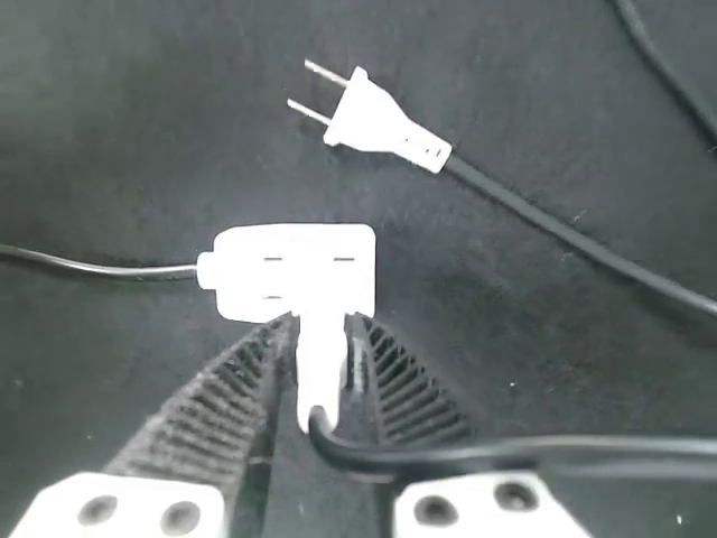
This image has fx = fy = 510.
**the depth at the white outlet block seen at (295, 274)? Roughly is fine.**
0.15 m

**the depth at the loose two-prong plug seen at (375, 118)? Roughly is fine.**
0.15 m

**the depth at the white plug seen at (318, 376)? Roughly is fine.**
0.12 m

**the depth at the spot at pixel (540, 409)? Roughly is fine.**
0.17 m

**the depth at the spot at pixel (589, 17)? Roughly is fine.**
0.16 m

**the depth at the spot at pixel (491, 40)? Roughly is fine.**
0.16 m

**Estimate the camera's range to the spot at pixel (156, 270). Roughly is fine.**
0.18 m

